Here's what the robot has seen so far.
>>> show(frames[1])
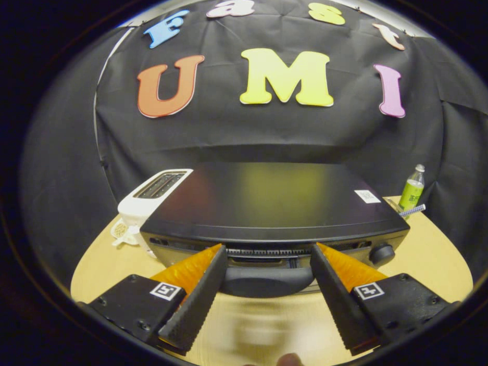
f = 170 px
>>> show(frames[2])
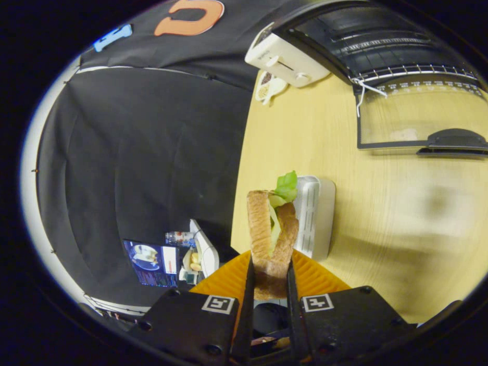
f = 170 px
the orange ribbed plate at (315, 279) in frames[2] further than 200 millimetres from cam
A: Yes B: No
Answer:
B
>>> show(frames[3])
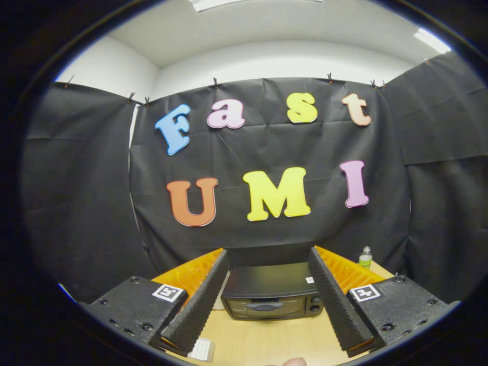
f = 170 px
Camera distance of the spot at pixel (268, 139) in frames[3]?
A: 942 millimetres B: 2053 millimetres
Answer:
A
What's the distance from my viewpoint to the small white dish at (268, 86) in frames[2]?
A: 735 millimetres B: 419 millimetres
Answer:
B
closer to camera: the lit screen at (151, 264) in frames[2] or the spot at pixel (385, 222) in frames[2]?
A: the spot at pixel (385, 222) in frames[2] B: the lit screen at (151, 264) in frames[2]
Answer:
A
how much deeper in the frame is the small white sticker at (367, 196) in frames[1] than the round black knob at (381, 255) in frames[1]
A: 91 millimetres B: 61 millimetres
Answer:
B
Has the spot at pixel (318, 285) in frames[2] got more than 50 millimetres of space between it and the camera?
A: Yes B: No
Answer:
A
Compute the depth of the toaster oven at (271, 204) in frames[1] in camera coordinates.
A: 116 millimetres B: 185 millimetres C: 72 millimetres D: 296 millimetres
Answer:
B
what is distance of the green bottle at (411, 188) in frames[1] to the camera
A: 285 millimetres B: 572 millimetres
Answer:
A
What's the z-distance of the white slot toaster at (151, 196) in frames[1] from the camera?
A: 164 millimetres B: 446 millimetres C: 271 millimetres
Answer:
C
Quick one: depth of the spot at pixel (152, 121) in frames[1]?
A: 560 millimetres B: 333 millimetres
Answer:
A
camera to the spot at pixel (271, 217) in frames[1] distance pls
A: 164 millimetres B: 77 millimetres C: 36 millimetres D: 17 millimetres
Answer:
A
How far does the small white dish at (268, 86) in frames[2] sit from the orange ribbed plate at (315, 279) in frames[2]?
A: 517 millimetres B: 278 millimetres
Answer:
A
